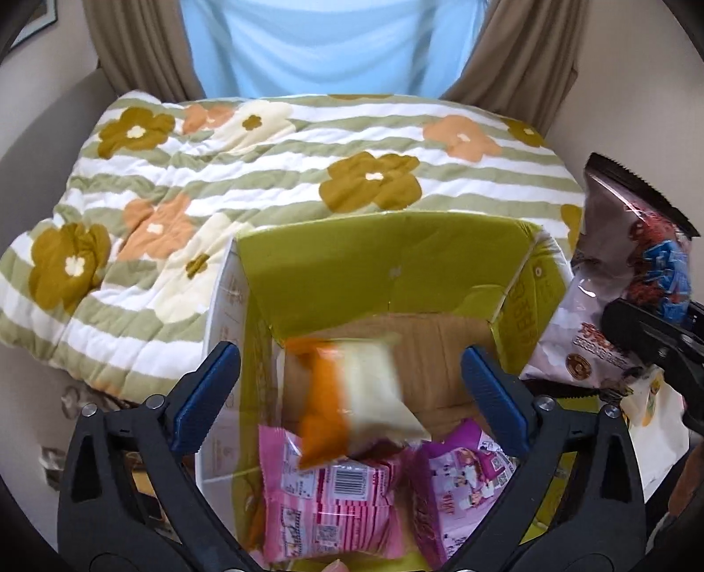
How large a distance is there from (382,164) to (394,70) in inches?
30.22

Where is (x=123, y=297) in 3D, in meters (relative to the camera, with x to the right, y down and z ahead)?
(-0.504, 0.033, 0.444)

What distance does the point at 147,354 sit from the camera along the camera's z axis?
0.388 m

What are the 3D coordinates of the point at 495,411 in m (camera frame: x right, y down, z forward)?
(0.049, 0.044, 0.078)

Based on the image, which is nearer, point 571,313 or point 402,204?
point 571,313

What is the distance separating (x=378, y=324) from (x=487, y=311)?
0.114 m

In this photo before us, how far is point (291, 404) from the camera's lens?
22.1 cm

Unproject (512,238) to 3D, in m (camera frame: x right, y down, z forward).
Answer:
(0.132, -0.037, 0.193)

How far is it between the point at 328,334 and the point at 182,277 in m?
0.414

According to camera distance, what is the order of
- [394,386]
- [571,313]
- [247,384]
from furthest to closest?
1. [394,386]
2. [247,384]
3. [571,313]

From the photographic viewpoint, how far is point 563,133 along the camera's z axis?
83.4cm

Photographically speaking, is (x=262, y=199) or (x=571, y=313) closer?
(x=571, y=313)

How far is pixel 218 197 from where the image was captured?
23.38 inches

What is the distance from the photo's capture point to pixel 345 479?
15.1cm

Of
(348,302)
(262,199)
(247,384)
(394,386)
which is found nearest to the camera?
(247,384)

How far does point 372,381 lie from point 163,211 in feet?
2.249

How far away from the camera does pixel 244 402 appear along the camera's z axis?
15.7 centimetres

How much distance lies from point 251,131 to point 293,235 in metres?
0.729

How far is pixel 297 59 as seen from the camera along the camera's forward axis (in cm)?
89.2

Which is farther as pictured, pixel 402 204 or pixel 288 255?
pixel 402 204

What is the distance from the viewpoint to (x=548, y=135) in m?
0.939

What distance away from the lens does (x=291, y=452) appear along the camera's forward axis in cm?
16.2

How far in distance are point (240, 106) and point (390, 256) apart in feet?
2.984
